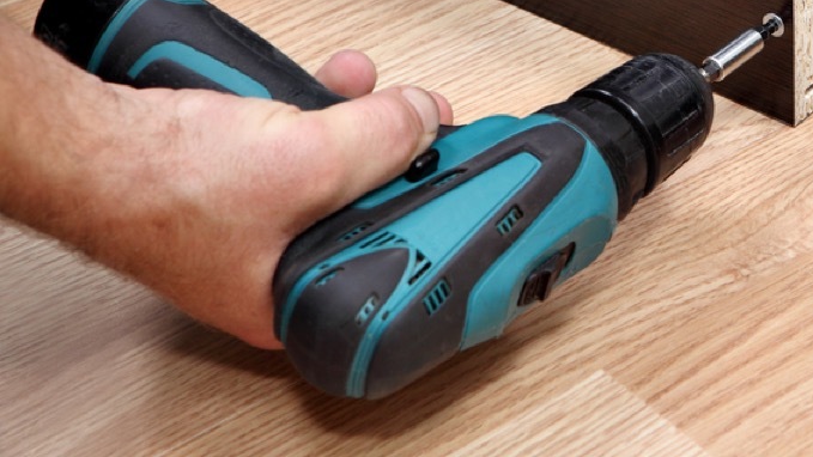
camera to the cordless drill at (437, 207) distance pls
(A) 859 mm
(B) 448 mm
(A) 859 mm
